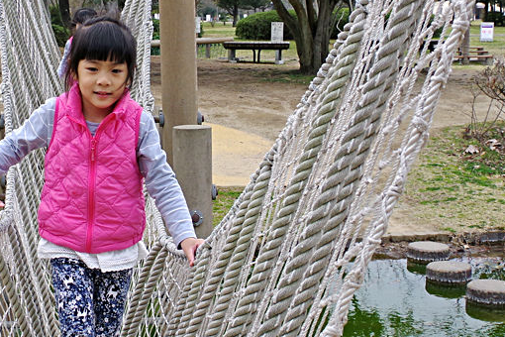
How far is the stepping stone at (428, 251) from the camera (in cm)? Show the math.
Edge pixels: (406, 251), (451, 251)
Real span ≈ 19.7 cm
Span in pixels = 451 - 406 = 45 px
Focal length ≈ 970 px
Distance = focal length · real span / span in pixels = 970 · 19.7 / 45 = 424.6 cm
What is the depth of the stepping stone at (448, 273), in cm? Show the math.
Edge pixels: (425, 271), (472, 271)
Real span ≈ 18.5 cm
Span in pixels = 472 - 425 = 47 px
Distance = focal length · real span / span in pixels = 970 · 18.5 / 47 = 381.8 cm
